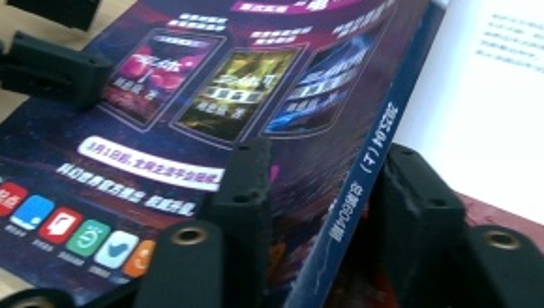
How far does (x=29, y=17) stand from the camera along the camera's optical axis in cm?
25.1

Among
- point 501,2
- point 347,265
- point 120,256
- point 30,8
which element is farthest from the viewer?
point 30,8

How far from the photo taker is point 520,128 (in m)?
0.126

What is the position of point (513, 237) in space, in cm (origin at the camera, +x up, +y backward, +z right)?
(-1.4, -6.6, 4.0)

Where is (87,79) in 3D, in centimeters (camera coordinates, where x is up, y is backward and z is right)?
(3.1, -17.6, -7.8)

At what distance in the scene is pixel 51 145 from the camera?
0.581 ft

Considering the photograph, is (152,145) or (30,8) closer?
(152,145)

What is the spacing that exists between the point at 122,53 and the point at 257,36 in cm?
7.1

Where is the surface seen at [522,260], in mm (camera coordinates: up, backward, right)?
(-16, -60, 38)

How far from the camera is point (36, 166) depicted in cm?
17.1

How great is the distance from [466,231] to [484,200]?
0.169 feet

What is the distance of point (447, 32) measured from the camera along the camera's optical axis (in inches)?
6.16

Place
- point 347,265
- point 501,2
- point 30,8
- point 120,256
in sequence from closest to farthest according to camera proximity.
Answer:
1. point 347,265
2. point 120,256
3. point 501,2
4. point 30,8

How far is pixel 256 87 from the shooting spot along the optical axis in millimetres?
180

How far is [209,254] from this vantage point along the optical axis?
0.064 meters

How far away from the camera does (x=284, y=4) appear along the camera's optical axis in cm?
22.3

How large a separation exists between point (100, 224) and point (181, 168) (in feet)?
0.111

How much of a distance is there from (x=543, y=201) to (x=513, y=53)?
0.063 meters

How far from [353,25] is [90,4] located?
142 mm

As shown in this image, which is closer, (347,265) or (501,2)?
(347,265)

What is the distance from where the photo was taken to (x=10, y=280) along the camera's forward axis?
0.132 m

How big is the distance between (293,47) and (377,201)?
0.395 ft
